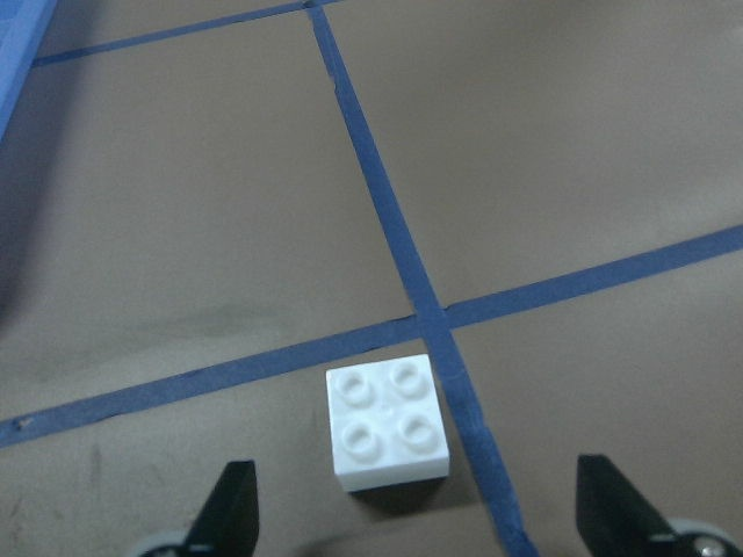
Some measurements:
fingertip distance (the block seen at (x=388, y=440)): 0.02 metres.
